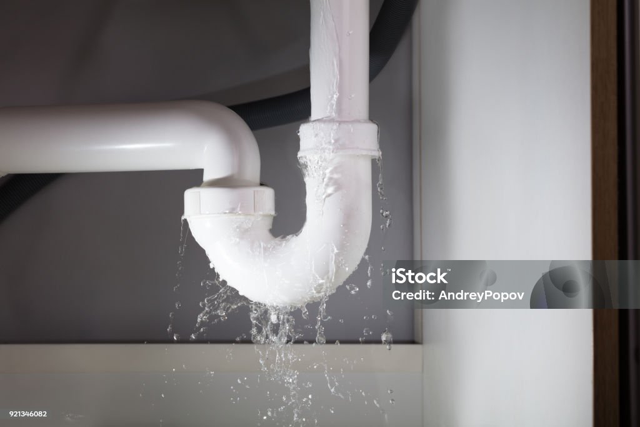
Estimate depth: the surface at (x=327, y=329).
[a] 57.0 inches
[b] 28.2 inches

[b]

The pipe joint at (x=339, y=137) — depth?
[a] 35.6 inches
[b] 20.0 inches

[b]

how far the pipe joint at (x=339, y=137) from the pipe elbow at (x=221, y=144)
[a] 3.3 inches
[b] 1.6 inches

[a]

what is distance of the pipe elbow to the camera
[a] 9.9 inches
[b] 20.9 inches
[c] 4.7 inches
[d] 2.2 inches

[b]

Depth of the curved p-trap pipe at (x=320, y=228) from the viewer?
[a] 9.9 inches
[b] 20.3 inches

[b]

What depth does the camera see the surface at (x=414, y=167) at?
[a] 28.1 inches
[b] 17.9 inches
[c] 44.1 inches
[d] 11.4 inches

[a]

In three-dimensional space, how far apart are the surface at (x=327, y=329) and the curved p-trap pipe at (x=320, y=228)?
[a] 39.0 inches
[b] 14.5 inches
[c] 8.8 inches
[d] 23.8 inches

[c]

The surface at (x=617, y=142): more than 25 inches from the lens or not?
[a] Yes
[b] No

[b]

